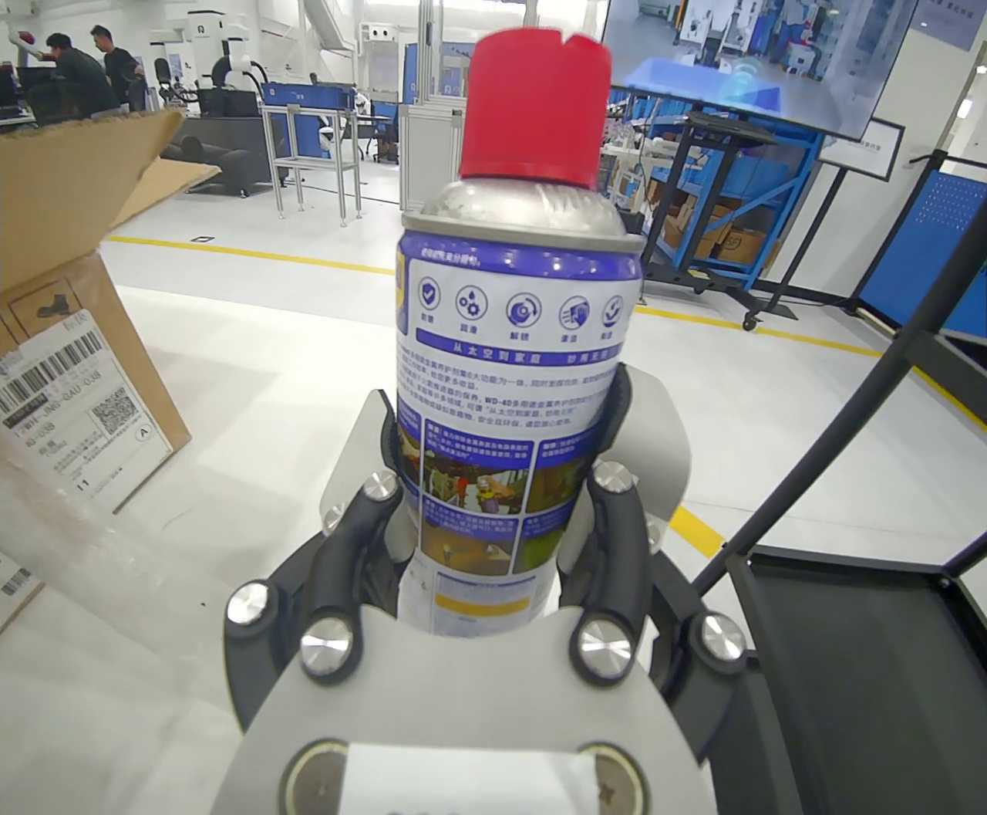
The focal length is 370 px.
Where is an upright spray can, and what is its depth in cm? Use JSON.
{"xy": [513, 386], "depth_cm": 7.9}
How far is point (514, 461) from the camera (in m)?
0.087
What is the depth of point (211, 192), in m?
3.386
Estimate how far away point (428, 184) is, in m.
2.967
